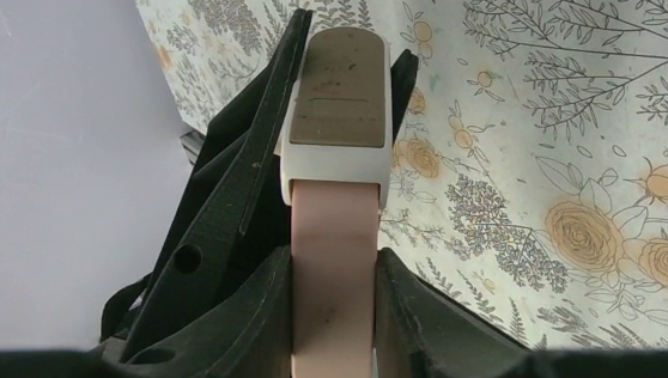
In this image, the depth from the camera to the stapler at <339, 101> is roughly 14.2 centimeters.
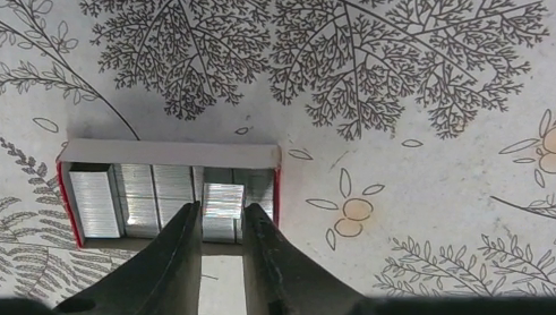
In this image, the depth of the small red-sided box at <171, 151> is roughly 14.4 centimeters.
